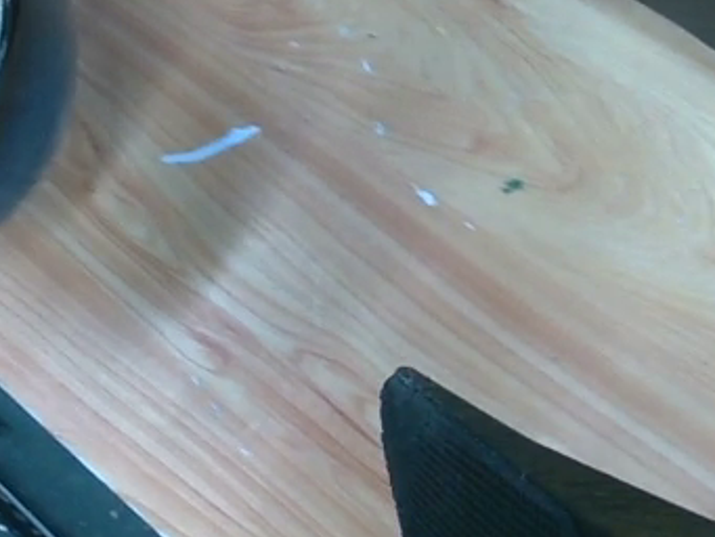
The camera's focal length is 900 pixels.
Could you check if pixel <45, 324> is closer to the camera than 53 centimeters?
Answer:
yes
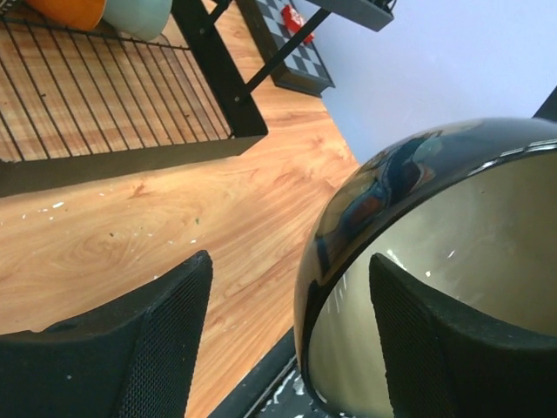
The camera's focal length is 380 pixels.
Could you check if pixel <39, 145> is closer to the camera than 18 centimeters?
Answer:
no
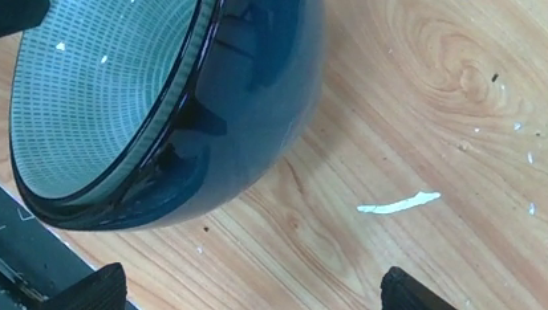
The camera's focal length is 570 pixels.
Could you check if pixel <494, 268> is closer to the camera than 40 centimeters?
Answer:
yes
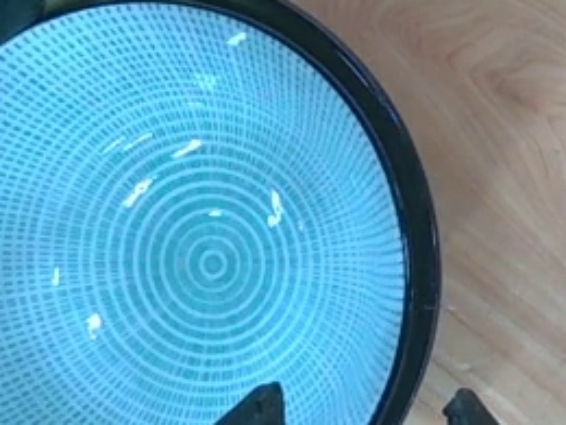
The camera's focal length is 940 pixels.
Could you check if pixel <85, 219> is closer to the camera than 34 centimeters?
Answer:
yes
